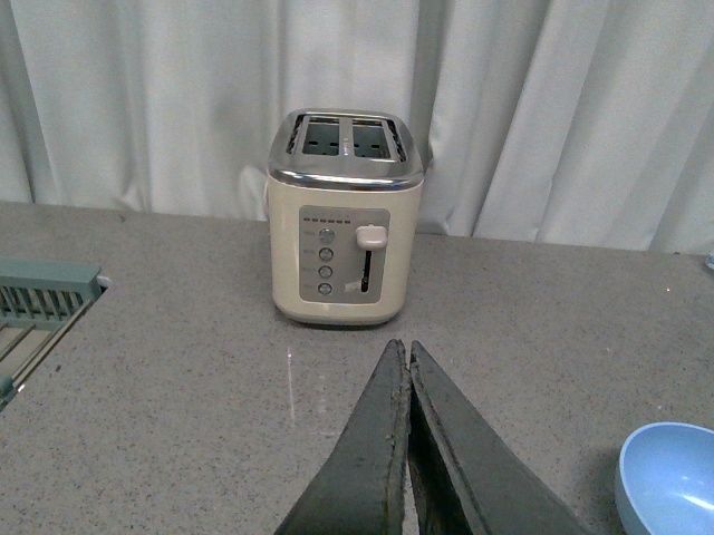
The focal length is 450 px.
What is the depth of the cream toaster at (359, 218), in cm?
43.8
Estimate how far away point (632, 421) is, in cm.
41.8
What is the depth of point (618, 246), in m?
0.716
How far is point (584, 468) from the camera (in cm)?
37.1
